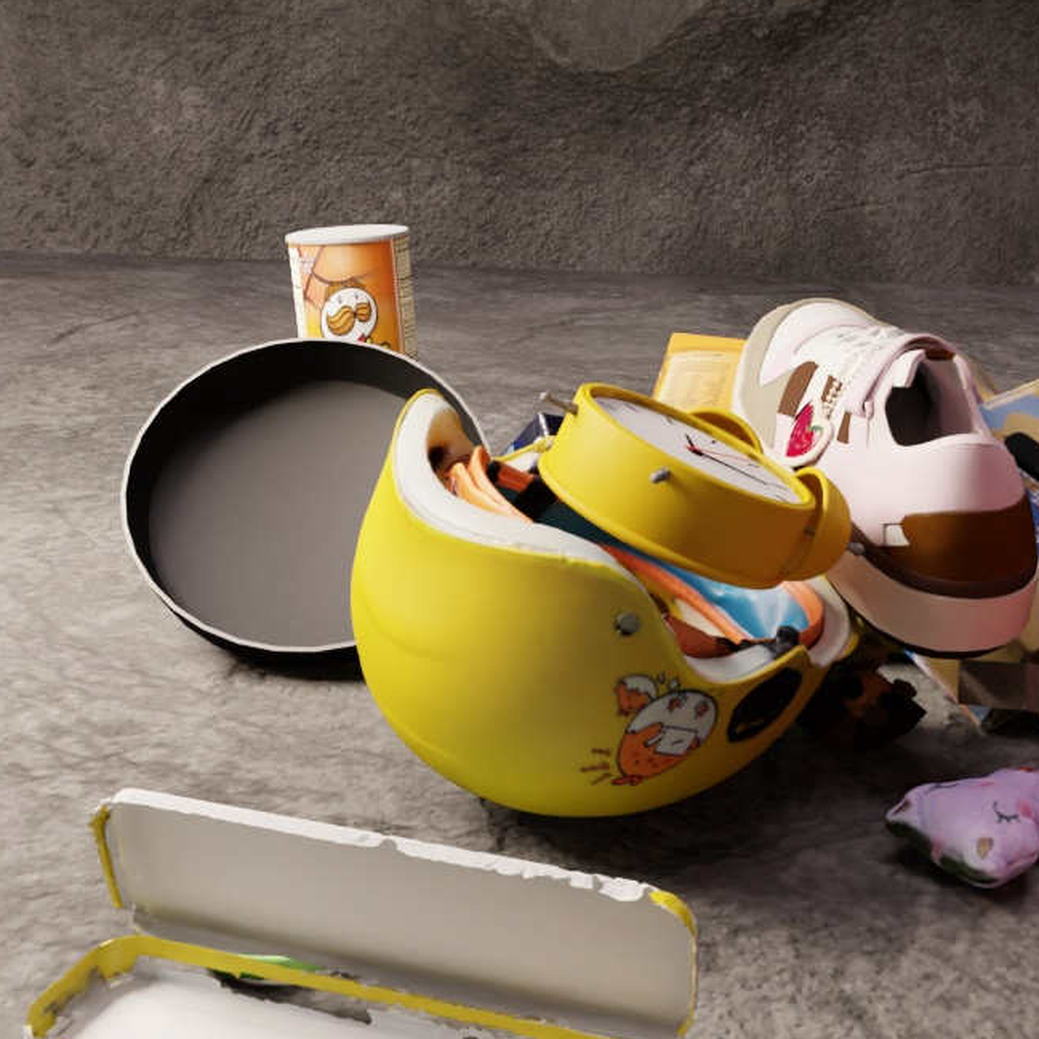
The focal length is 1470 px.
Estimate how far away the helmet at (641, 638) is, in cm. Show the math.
Opposite edges: (349, 612), (849, 615)
Real size ≈ 22.7 cm
Size in pixels = √((849 - 349)² + (615 - 612)²) = 500 px
Distance = focal length × real size / size in pixels = 1470 × 22.7 / 500 = 66.7 cm
